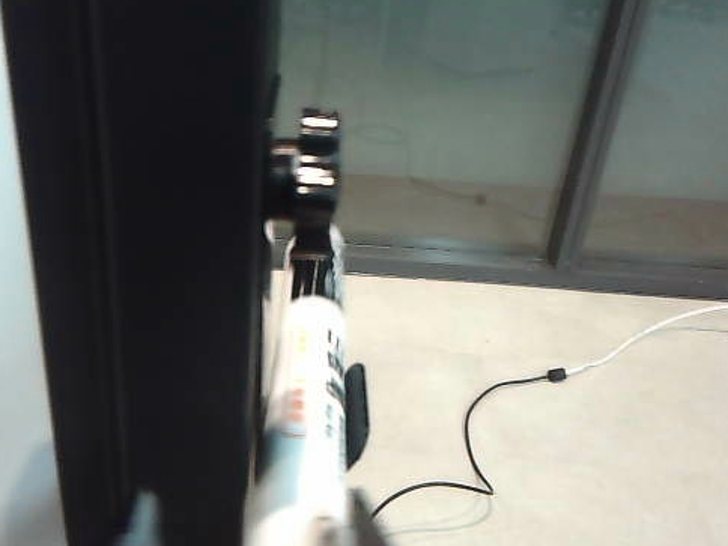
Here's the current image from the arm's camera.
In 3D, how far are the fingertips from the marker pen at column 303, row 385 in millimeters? 28
